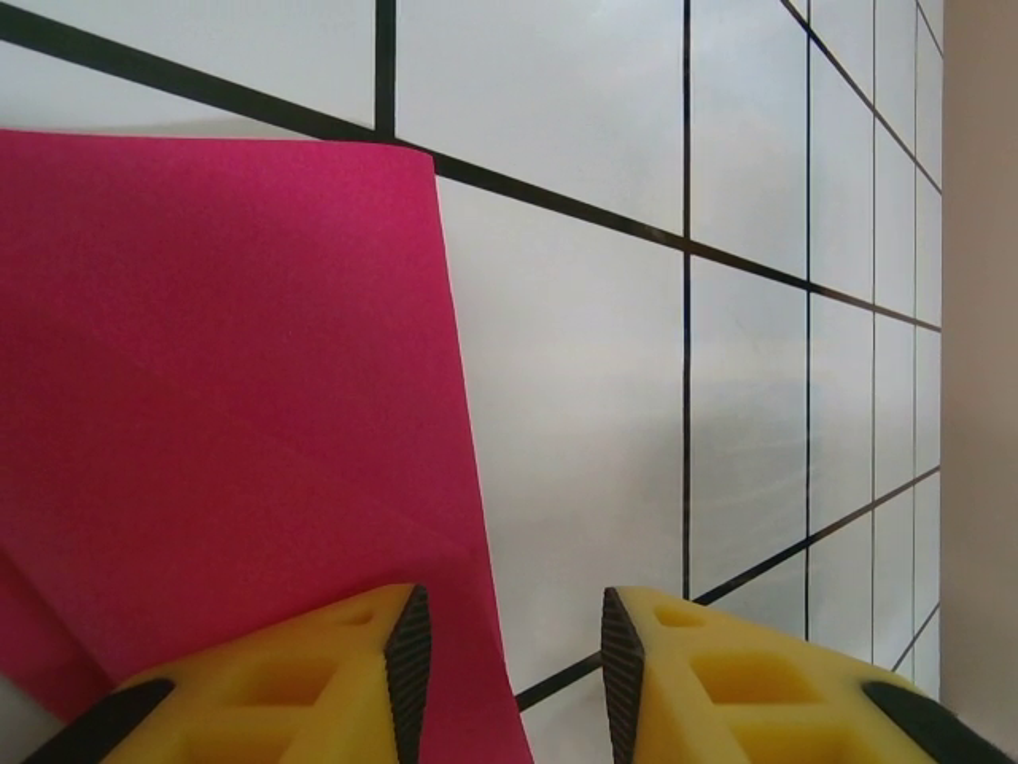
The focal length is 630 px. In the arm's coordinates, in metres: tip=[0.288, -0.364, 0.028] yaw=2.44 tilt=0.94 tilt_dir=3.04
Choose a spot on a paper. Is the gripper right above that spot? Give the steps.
Paper: pixel (239, 449)
Spot straight below the gripper: (445, 593)
Offset right in the picture ~ -0.034 m
Offset up in the picture ~ 0.026 m
Picture right, in the arm's axes = (cos(yaw), sin(yaw)) = (cos(2.44), sin(2.44)) = (-0.764, 0.645)
Picture up, in the arm's axes = (-sin(yaw), cos(yaw)) = (-0.645, -0.764)
Move = offset right * picture right + offset up * picture up = -0.034 * (-0.764, 0.645) + 0.026 * (-0.645, -0.764) = (0.009, -0.042) m
New position = tip + move = (0.288, -0.364) + (0.009, -0.042) = (0.297, -0.406) m
Distance to move = sqrt(0.009**2 + (-0.042)**2) = 0.043 m
Lined up (within 0.02 m)? 0.043 >= 0.02, so no
